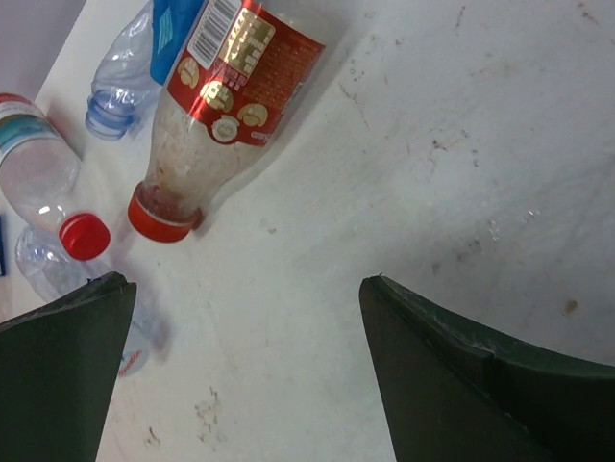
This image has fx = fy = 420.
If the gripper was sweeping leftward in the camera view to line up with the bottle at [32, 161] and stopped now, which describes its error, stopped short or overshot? Stopped short.
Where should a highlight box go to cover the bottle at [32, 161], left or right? Left.
